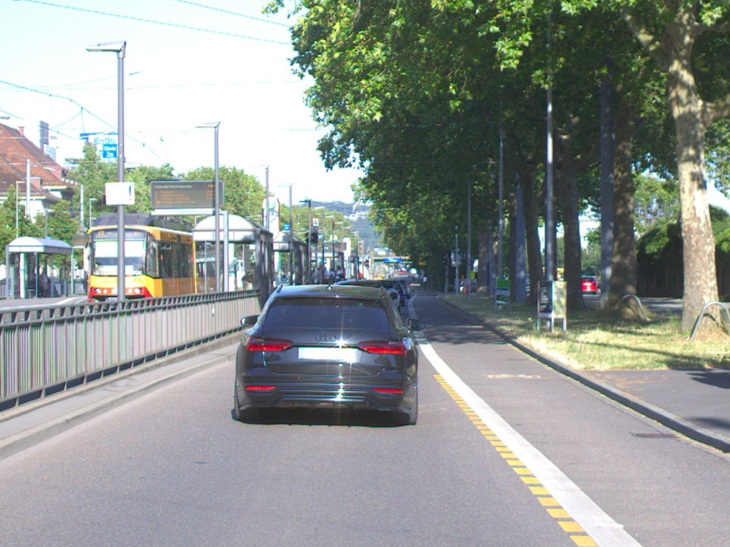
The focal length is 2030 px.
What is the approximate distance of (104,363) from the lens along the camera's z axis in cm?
2456

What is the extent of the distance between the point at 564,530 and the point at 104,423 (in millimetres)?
8765

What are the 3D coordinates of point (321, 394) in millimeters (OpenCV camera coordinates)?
(-415, 1148, 19394)

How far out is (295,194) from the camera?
6421cm

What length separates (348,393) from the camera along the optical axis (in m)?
19.3

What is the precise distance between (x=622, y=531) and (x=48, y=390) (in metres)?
9.82

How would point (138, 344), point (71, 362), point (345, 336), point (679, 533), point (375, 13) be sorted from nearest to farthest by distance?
point (679, 533) → point (345, 336) → point (71, 362) → point (138, 344) → point (375, 13)

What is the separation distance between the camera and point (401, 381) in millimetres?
19465

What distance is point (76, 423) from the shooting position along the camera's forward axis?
61.4 ft

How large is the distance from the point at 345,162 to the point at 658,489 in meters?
53.0

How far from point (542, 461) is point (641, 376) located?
12.6 metres

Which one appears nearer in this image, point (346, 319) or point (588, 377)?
point (346, 319)

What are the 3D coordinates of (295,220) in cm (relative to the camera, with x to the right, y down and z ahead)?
(-221, -169, 6414)

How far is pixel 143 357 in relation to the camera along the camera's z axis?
2769cm

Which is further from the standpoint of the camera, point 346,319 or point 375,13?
point 375,13

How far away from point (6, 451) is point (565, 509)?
472 cm

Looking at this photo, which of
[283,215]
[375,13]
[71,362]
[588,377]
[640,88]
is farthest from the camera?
[283,215]

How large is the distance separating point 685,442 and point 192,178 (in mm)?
27942

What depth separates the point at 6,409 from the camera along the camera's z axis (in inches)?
731

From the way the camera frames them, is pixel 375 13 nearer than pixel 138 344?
No

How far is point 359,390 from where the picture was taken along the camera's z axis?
19461 millimetres

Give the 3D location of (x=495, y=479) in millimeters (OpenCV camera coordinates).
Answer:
(978, 1545, 15217)

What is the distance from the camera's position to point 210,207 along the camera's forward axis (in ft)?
152
